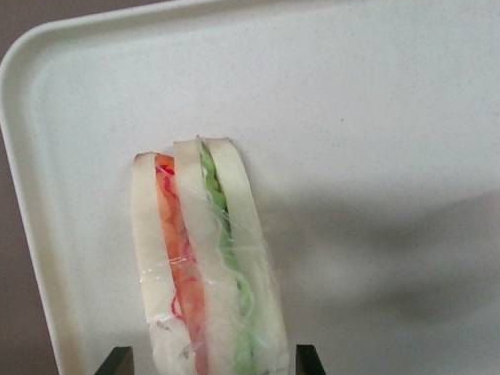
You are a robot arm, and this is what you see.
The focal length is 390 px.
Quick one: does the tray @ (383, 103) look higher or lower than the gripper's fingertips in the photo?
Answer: Higher.
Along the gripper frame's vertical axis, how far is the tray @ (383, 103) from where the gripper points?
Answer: Up: 4.0 inches.
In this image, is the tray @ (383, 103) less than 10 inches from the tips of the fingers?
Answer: Yes.
